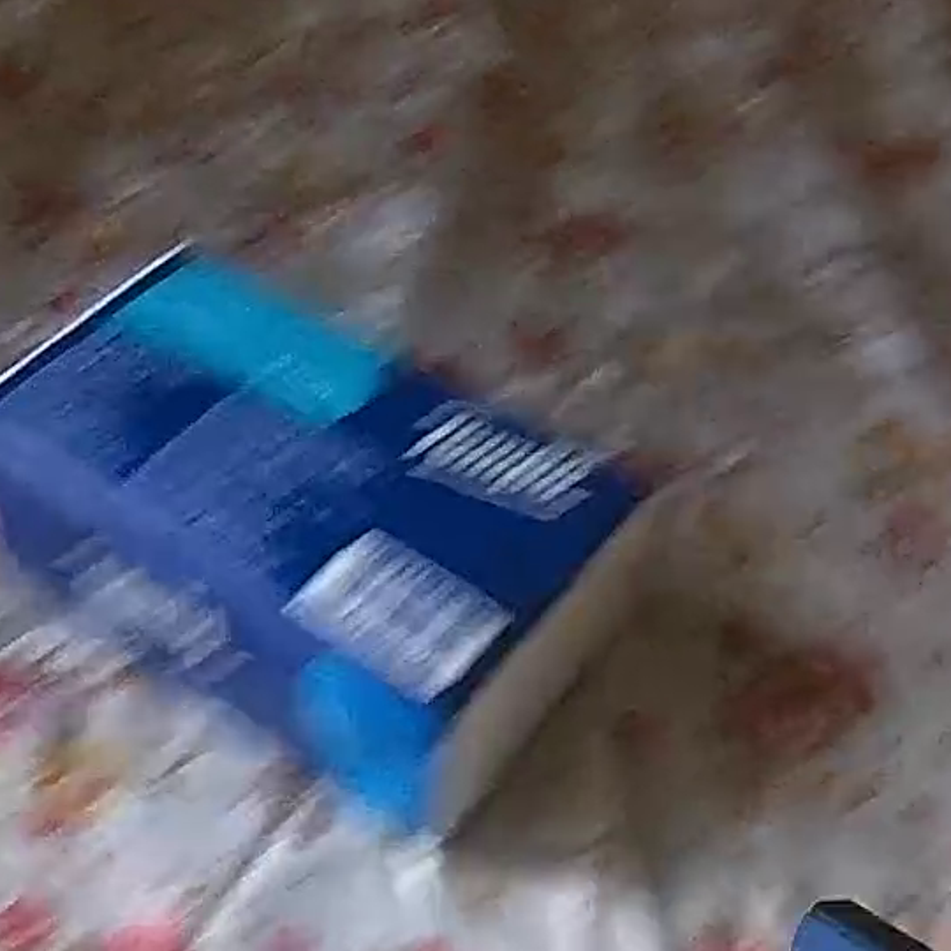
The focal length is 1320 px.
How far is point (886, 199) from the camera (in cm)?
55.1
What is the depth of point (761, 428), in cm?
43.2
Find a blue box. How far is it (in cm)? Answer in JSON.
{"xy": [339, 546], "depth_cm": 29.5}
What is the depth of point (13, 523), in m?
0.341
